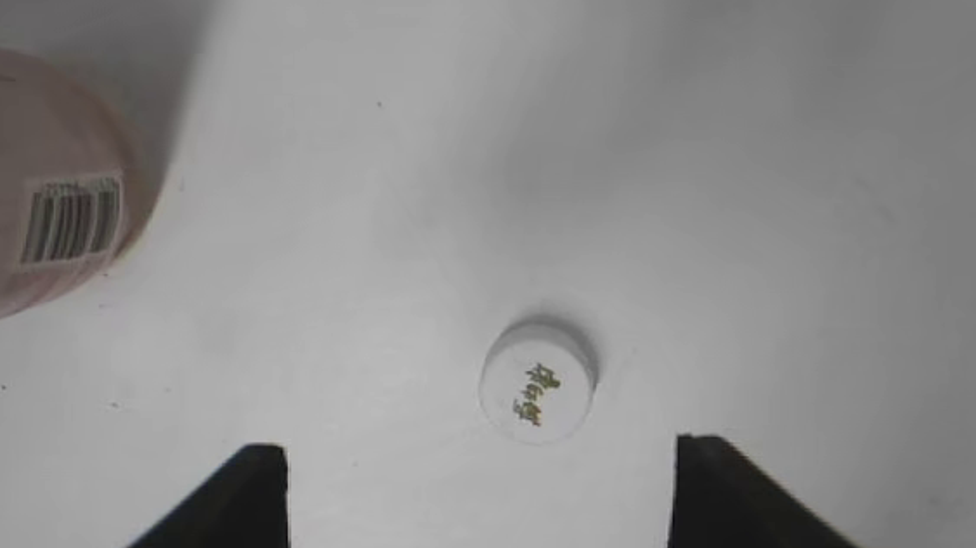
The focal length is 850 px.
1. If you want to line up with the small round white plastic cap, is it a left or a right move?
Right.
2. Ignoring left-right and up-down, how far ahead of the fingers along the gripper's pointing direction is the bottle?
6.7 centimeters along the approach axis.
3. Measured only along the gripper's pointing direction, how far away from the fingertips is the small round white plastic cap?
Still 6.9 centimeters.
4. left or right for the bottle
The bottle? left.
